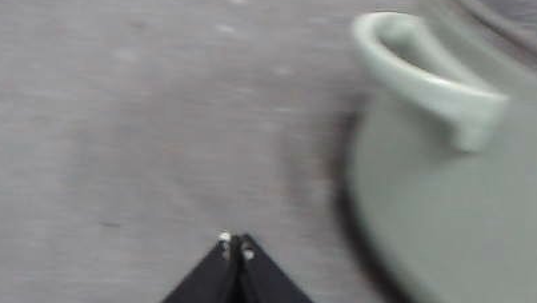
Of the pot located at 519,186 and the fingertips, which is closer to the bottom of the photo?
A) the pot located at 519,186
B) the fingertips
B)
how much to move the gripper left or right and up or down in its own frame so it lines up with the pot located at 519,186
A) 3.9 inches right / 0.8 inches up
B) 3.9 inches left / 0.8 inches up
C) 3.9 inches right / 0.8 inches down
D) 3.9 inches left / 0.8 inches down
C)
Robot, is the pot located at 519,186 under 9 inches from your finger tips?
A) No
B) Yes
B)
